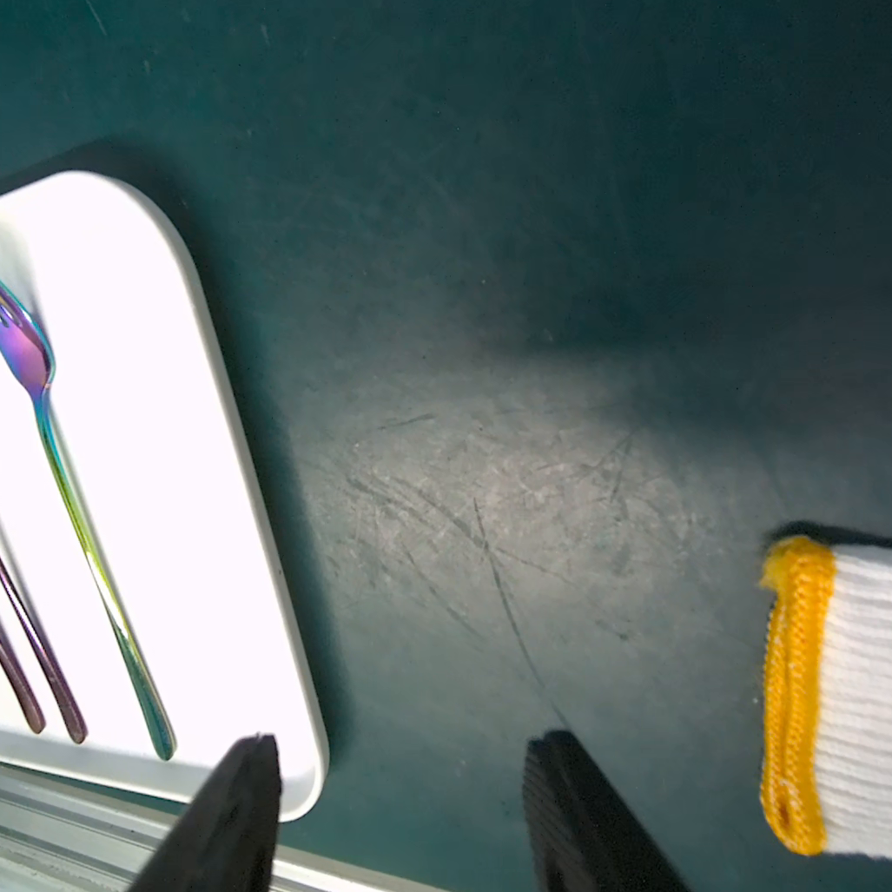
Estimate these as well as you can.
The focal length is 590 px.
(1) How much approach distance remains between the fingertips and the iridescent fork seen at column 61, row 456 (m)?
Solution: 0.137 metres.
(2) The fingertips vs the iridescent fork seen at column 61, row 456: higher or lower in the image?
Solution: Lower.
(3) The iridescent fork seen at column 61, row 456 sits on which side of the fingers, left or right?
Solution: Left.
